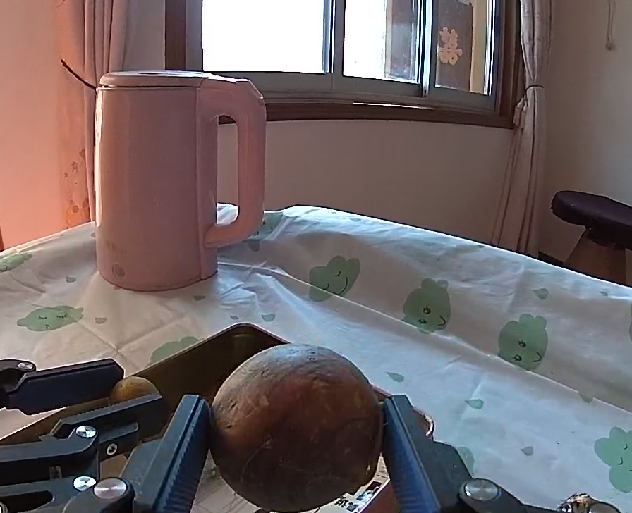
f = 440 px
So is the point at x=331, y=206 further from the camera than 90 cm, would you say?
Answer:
Yes.
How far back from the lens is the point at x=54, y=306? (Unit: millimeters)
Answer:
370
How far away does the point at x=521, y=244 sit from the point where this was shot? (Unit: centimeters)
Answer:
220.9
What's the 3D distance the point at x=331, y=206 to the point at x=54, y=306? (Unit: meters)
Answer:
1.241
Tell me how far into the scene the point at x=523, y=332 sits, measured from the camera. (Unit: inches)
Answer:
13.1
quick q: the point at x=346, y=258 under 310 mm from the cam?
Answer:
No.
